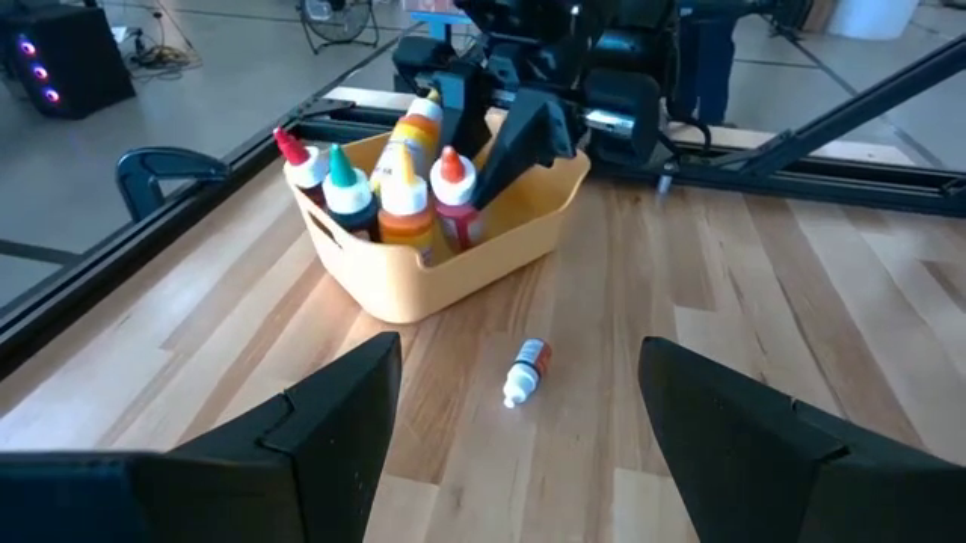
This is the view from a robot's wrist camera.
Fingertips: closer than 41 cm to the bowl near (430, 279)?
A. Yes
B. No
A
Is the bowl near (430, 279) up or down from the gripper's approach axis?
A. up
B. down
B
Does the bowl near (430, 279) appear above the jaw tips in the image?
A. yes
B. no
A
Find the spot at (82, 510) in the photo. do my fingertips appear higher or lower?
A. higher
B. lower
A
